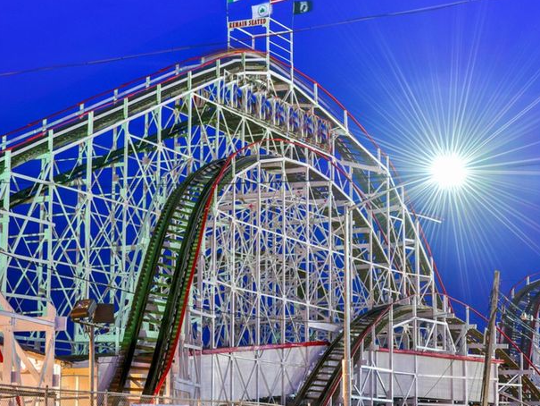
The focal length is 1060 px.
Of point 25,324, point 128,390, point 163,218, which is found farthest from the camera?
point 163,218

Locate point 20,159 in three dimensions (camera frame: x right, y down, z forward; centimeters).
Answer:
(-784, -136, 3305)

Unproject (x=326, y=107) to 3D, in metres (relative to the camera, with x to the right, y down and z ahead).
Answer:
(2.45, -4.15, 46.39)

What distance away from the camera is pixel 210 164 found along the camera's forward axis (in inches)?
1468

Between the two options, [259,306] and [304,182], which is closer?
[259,306]

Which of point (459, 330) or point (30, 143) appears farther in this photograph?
point (459, 330)

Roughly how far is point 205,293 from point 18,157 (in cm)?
1438

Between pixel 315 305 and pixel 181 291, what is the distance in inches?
399

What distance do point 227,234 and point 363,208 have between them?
10.3 meters

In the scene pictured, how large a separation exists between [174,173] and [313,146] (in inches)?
338

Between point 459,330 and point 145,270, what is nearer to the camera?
point 145,270

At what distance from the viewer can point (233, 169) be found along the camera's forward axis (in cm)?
3689

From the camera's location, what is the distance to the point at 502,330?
188 feet

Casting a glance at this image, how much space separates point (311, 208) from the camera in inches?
1992

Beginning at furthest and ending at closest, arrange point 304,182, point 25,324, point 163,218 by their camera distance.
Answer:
point 304,182
point 163,218
point 25,324

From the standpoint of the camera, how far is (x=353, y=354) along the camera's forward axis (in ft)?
125

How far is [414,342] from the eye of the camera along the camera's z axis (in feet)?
136

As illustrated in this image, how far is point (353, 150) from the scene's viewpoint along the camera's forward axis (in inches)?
1940

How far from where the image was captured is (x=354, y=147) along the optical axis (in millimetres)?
48805

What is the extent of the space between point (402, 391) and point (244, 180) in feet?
32.7

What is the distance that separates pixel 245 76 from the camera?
1663 inches

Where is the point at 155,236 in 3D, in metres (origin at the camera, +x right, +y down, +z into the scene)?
(-3.58, 1.05, 33.15)

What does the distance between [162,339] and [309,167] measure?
45.4 ft
